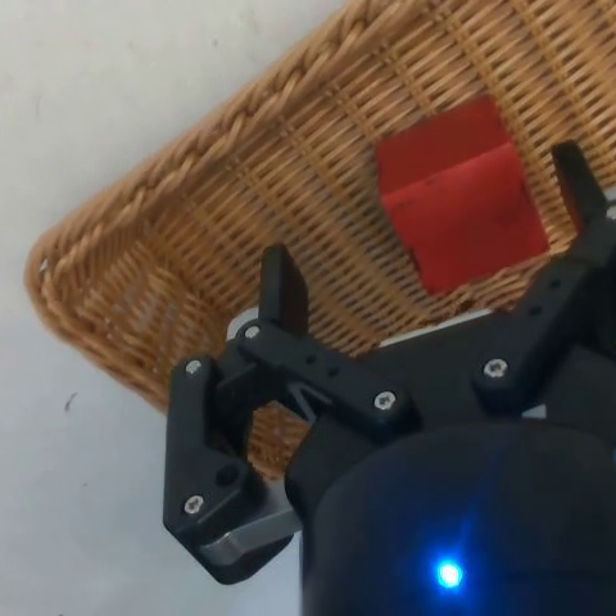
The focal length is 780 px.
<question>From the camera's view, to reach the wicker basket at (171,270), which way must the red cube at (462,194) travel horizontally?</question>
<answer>left</answer>
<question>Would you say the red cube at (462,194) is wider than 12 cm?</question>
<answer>no</answer>
